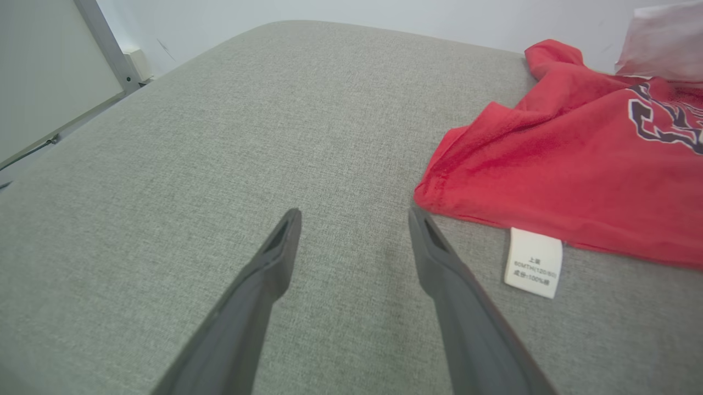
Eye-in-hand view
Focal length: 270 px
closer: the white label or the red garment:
white label
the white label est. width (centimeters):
2.9
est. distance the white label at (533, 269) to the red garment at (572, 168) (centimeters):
7.6
